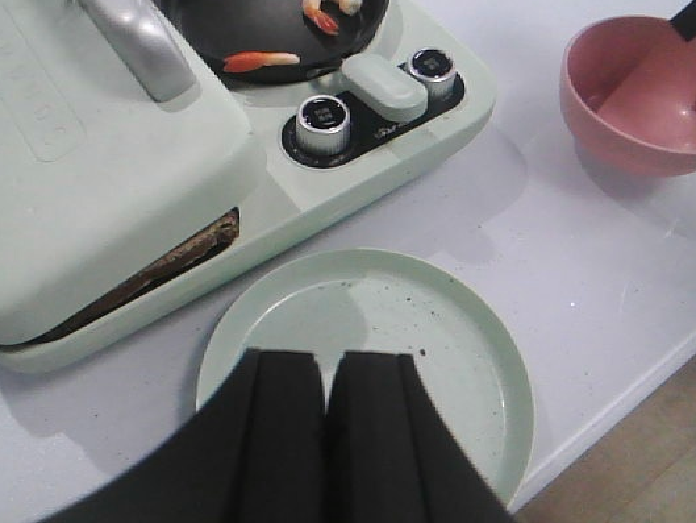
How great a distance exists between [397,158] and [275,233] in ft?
0.299

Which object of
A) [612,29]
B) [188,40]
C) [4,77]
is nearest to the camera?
[4,77]

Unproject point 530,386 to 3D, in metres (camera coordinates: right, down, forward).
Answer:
(0.102, 0.070, 0.367)

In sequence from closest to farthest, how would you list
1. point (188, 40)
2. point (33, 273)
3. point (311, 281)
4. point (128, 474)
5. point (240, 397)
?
point (128, 474), point (240, 397), point (33, 273), point (311, 281), point (188, 40)

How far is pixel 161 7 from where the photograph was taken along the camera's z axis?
43.8cm

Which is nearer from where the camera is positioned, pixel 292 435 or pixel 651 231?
pixel 292 435

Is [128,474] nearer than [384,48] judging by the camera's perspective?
Yes

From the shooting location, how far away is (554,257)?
439mm

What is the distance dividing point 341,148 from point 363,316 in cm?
10.4

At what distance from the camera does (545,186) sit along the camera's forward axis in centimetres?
47.1

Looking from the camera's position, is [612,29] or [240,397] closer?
[240,397]

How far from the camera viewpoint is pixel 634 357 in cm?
40.4

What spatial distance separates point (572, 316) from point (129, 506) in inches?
15.14

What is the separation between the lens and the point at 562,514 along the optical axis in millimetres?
1043

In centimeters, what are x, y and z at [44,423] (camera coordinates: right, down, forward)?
(-16.8, 8.9, 35.8)

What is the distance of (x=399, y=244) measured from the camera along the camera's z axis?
0.436 m

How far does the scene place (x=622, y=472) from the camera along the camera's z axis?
1081mm

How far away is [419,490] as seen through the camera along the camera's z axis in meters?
0.079

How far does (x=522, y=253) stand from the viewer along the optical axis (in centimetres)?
43.9

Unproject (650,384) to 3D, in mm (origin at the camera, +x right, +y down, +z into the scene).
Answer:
(181, 73, 397)

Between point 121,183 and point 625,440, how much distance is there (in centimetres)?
104.1

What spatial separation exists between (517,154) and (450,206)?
7.3 centimetres

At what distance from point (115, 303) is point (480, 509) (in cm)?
28.7
